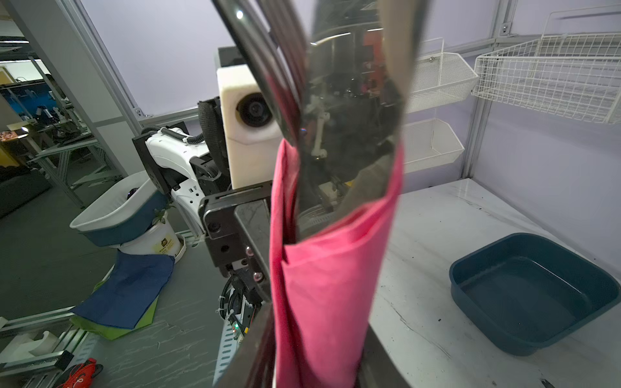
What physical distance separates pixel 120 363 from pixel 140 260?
24.6 centimetres

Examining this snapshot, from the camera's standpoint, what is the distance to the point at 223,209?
13.8 centimetres

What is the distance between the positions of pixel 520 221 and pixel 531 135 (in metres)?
0.219

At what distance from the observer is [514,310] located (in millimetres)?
425

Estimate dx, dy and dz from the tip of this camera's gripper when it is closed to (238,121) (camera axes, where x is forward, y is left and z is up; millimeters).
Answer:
(21, 35, 84)

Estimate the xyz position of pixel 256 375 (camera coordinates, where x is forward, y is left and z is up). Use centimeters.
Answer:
(6.3, 1.4, -5.1)

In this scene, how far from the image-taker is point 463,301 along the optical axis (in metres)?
0.423

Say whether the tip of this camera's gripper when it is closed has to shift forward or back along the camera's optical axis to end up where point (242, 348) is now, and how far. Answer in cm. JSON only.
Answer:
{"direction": "back", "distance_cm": 2.6}

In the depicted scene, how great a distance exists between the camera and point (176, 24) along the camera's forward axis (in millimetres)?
519

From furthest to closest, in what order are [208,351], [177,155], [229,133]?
1. [208,351]
2. [177,155]
3. [229,133]

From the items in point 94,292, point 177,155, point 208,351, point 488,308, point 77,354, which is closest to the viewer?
point 177,155

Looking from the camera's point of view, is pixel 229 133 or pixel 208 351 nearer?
pixel 229 133

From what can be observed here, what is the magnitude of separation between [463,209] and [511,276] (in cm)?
22.9

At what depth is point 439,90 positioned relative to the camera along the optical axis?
0.501m

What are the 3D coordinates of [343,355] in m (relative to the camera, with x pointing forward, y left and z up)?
(0.061, -0.010, -0.044)

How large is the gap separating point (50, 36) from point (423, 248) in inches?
49.23

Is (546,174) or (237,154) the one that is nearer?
(237,154)

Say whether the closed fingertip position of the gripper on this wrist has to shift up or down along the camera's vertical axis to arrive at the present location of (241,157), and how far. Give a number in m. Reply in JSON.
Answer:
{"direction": "up", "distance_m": 0.068}

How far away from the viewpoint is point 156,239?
25.96 inches

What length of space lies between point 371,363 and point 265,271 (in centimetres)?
6.6

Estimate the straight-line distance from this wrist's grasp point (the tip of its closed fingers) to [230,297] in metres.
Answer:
0.554

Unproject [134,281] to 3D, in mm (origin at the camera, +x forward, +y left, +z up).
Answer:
(641, 507, -258)

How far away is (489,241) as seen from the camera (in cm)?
56.3

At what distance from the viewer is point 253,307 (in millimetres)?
526

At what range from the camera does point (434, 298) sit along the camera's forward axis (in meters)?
0.474

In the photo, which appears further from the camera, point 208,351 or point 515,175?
point 515,175

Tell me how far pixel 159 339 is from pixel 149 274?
0.204 meters
